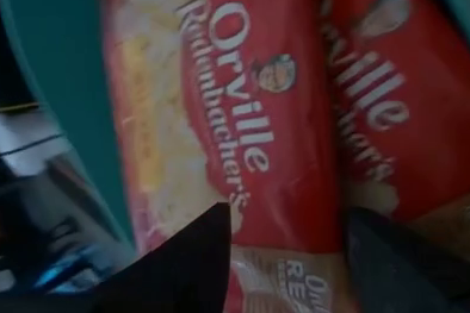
How deep is the popcorn bag at (223, 119) relative to the fingertips, in the gripper's pointing direction?
The popcorn bag at (223, 119) is 1.3 cm ahead.
what's the in-plane offset to the popcorn bag at (223, 119) from the tool tip's line
Go 2.1 cm left and 2.7 cm up.
